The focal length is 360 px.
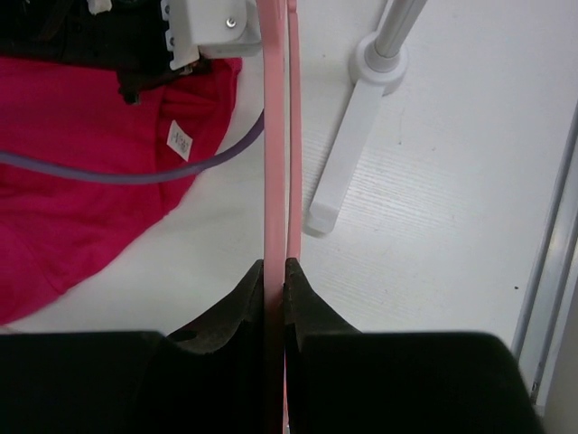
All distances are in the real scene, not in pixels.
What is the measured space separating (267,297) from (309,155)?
287 millimetres

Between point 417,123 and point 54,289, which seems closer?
point 54,289

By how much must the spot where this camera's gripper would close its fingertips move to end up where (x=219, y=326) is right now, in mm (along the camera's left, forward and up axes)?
(11, -69, -5)

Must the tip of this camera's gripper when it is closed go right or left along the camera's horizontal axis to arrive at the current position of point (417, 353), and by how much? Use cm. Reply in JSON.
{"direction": "right", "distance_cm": 1.7}

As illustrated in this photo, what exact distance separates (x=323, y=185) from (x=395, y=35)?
14.7cm

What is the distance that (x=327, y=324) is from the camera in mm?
82

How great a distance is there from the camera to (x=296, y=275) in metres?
0.12

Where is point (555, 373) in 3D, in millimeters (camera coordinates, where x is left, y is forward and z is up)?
(-282, 375, -164)

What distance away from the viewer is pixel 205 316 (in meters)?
0.09

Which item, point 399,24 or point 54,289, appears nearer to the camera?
point 399,24

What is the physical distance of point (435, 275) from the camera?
0.38 m

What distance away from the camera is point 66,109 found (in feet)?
1.12

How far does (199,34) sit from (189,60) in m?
0.03

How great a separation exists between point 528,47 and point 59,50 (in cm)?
45.9

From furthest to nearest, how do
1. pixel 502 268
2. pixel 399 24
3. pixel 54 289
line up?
pixel 502 268 > pixel 54 289 > pixel 399 24

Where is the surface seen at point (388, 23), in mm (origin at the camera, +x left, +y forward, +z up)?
(-83, 301, 166)

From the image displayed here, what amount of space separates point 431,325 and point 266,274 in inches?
12.15

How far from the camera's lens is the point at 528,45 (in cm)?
40.0

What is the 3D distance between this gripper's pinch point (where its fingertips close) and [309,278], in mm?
225

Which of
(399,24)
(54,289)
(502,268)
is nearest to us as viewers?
(399,24)

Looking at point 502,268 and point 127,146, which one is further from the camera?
point 502,268

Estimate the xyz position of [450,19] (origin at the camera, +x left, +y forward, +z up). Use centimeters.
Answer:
(-17.9, 39.6, 22.4)

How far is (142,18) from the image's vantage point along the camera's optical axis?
9.43 inches

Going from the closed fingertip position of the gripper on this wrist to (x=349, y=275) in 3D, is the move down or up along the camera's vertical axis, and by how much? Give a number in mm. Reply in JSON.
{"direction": "down", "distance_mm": 39}

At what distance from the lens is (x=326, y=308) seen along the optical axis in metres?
0.09

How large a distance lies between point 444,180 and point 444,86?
0.10m

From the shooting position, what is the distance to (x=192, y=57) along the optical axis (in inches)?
9.07
